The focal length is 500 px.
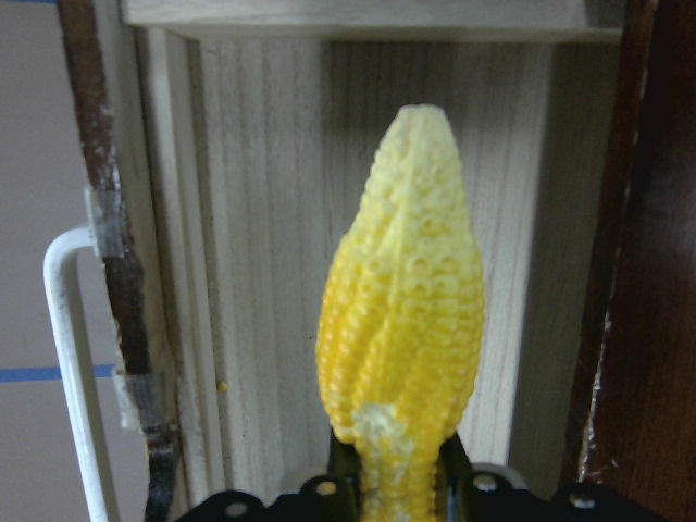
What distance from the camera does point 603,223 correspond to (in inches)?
6.18

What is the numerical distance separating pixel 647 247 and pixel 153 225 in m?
0.159

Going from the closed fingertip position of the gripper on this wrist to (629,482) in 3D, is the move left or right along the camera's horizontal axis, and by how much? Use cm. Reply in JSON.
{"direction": "right", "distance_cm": 8.8}

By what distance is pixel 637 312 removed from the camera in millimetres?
160

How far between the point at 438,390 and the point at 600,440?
0.087 metres

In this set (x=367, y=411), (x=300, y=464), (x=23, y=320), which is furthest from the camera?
(x=23, y=320)

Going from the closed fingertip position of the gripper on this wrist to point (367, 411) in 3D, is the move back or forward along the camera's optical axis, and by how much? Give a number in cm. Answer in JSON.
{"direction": "back", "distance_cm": 3.5}

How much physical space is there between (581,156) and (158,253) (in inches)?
7.00

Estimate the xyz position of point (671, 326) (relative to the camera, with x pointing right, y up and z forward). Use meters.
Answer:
(0.104, -0.021, 0.164)

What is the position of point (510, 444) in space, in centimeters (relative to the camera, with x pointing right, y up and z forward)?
(8.4, -9.5, 26.4)

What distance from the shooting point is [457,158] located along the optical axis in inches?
4.70

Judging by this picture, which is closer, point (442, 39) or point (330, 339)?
point (330, 339)

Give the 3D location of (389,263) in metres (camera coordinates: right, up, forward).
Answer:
(0.009, 0.000, 0.118)

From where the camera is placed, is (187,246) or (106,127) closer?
(106,127)

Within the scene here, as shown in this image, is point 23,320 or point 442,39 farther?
point 23,320

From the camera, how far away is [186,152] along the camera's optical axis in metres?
0.190

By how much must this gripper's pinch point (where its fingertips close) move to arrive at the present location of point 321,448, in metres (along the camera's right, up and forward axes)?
(-0.027, -0.036, 0.094)

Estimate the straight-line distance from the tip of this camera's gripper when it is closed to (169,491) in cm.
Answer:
8.9

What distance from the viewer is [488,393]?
0.253m

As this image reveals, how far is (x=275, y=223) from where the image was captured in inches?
8.65

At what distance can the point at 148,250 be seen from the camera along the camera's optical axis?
0.161 metres

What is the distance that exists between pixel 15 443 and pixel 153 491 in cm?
24.3

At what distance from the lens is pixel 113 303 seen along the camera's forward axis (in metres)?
0.148

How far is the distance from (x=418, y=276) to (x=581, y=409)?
97 mm

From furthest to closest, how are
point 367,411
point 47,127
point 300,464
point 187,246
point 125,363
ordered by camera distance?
point 47,127 > point 300,464 > point 187,246 > point 125,363 > point 367,411

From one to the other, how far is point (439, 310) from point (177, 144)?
113 mm

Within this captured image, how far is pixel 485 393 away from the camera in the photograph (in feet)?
0.829
